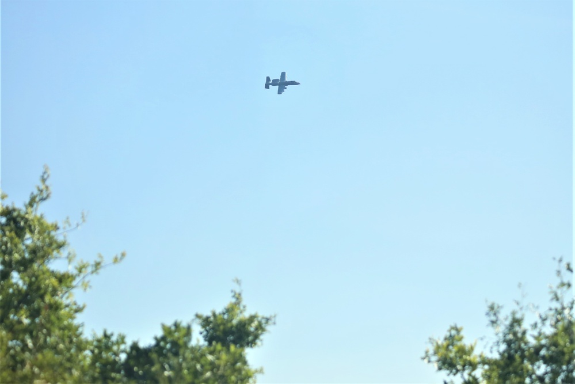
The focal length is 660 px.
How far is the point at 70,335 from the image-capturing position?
125 feet

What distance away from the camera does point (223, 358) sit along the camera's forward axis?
109 ft

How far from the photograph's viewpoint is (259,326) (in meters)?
44.3

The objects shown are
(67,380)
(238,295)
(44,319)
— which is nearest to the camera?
(67,380)

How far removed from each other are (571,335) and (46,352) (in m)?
29.4

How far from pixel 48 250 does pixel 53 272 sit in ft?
5.42

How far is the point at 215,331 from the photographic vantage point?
1729 inches

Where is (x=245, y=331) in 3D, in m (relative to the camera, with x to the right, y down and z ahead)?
(-2.81, 9.30, 43.81)

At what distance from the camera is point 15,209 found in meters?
45.1

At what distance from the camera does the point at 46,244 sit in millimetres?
43062

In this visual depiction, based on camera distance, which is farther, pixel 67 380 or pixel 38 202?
pixel 38 202

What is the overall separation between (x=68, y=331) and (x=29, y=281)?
4351 mm

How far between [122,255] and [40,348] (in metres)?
9.77

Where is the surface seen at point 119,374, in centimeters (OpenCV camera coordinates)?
(-903, 980, 3525)

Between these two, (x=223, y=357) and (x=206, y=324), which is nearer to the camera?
(x=223, y=357)

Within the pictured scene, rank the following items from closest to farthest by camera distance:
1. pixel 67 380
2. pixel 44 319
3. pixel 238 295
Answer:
pixel 67 380 → pixel 44 319 → pixel 238 295

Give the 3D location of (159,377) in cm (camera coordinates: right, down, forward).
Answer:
(-633, 913, 3234)

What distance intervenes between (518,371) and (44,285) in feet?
93.3

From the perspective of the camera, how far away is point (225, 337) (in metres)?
43.8

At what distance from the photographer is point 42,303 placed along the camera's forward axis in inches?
1547

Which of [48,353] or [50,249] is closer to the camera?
[48,353]

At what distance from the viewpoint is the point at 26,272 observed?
1613 inches

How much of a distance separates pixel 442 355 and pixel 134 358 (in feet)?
58.1
